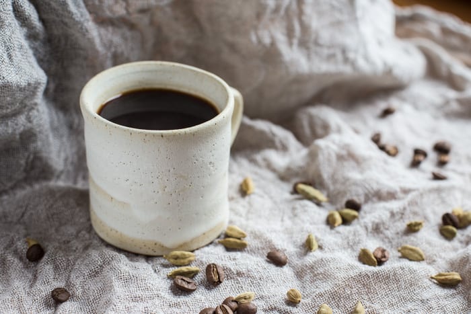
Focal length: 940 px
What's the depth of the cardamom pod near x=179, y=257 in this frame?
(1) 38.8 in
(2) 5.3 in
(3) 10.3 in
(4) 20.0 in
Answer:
(4)
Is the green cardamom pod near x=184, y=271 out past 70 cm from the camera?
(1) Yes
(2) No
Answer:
(2)
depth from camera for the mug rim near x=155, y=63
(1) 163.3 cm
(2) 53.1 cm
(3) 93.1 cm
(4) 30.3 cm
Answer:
(2)
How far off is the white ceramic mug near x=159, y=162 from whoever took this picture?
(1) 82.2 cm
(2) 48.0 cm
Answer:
(2)
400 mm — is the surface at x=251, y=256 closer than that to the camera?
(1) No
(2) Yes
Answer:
(1)
